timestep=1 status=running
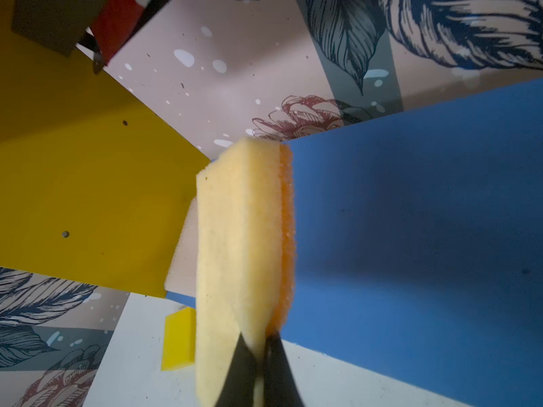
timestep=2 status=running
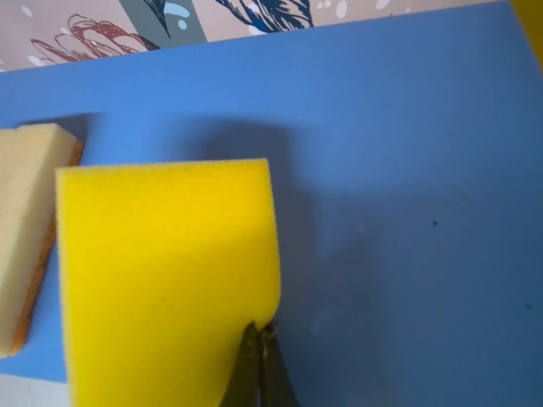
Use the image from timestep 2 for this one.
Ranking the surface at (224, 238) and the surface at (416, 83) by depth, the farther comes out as the surface at (416, 83).
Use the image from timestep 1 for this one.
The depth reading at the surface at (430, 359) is 14 cm.
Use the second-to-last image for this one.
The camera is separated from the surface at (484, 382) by 13 cm.
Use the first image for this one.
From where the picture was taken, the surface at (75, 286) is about 54 cm away.
